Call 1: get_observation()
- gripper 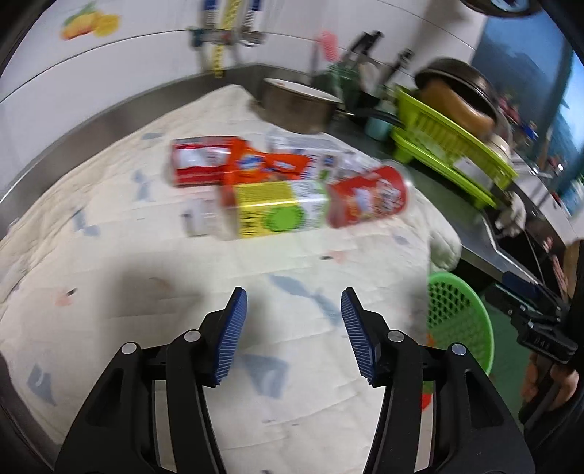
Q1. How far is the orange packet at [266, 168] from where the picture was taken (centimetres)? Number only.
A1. 26.6

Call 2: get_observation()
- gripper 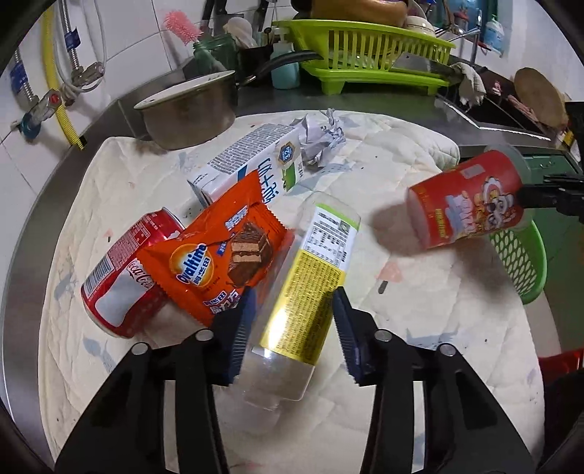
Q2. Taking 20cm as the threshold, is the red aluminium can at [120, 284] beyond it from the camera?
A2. no

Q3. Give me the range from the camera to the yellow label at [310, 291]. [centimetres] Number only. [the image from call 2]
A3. 12.2

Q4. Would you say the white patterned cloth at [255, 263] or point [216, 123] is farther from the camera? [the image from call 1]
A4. point [216, 123]

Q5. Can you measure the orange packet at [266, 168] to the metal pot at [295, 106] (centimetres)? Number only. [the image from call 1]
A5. 24.4

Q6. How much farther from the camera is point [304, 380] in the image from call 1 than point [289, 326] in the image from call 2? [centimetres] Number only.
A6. 6.3

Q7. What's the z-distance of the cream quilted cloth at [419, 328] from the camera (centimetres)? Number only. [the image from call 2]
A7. 15.0

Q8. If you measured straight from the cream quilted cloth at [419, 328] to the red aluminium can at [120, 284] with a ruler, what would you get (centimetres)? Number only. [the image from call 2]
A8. 23.3

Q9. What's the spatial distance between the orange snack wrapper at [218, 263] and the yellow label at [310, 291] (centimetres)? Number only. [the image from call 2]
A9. 6.5

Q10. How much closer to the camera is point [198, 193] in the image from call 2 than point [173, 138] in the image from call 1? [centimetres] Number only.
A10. 17.1

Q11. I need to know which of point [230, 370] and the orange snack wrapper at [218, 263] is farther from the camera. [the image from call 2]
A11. orange snack wrapper at [218, 263]

